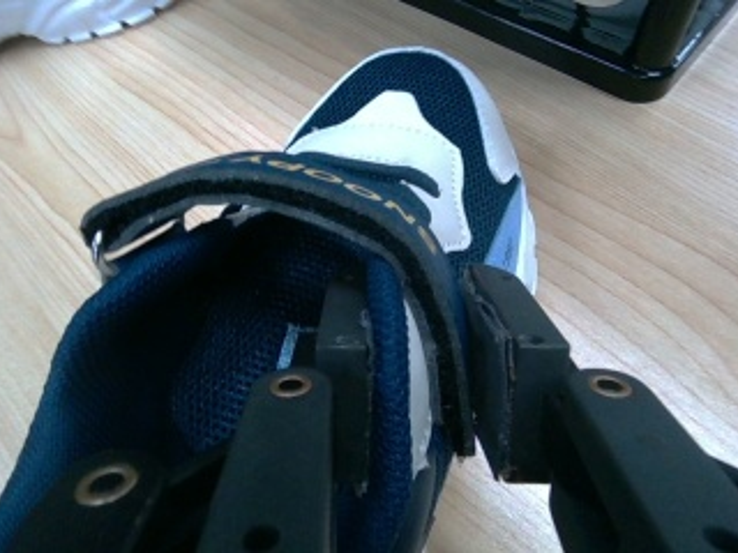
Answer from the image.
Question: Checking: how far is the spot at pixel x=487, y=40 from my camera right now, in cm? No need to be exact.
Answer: 24 centimetres

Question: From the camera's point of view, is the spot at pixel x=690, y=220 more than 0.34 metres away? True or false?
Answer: False

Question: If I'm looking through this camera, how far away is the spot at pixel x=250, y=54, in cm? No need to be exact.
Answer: 25 centimetres

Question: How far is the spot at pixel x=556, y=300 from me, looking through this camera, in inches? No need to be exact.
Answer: 7 inches

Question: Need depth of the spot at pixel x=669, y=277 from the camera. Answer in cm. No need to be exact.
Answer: 17 centimetres

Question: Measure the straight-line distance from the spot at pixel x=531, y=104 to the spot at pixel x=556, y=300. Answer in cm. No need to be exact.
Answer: 9 centimetres

